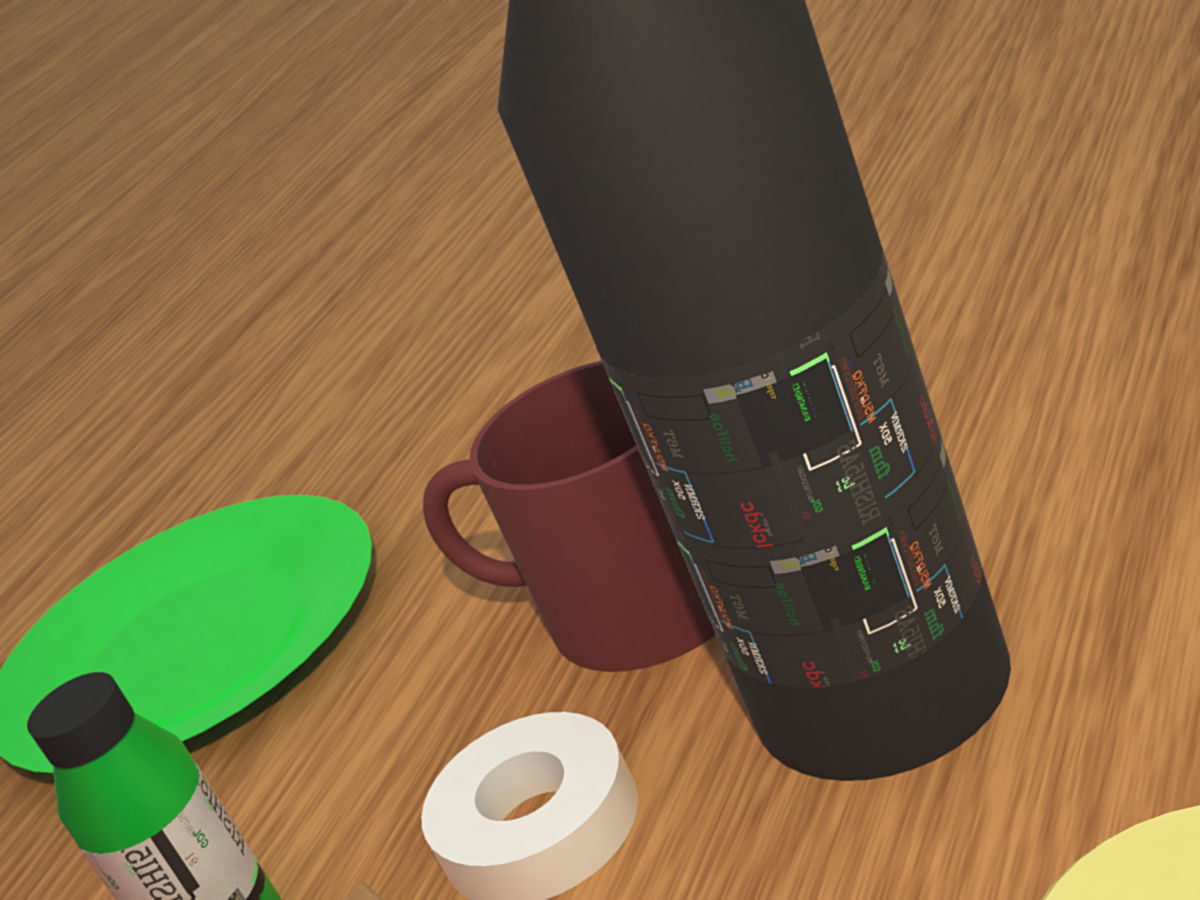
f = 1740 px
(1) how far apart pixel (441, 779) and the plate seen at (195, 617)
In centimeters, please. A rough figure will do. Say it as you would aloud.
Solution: twenty-three centimetres
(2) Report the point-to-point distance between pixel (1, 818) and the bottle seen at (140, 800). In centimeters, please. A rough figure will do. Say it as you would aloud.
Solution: twenty centimetres
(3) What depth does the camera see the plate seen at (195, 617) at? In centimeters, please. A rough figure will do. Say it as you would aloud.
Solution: seventy-eight centimetres
